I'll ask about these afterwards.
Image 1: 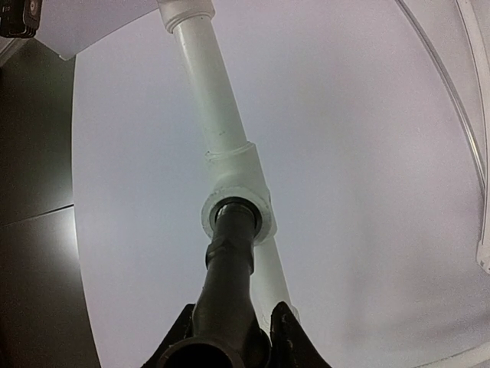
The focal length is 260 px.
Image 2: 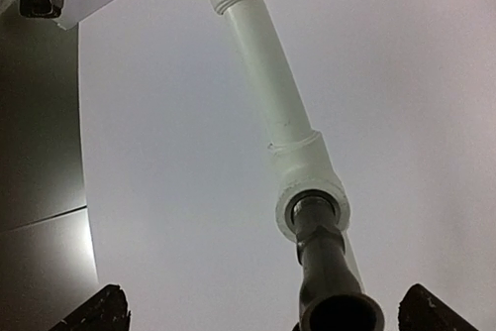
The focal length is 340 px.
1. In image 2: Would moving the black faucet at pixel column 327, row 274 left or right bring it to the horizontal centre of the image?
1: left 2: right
1
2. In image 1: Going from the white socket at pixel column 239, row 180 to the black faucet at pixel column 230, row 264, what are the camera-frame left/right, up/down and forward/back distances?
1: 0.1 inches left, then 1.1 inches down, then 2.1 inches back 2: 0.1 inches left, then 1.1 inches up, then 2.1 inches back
1
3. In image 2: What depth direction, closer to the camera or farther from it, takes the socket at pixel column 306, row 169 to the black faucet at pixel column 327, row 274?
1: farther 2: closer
2
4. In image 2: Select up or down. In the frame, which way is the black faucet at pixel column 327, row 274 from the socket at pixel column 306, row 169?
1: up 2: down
2
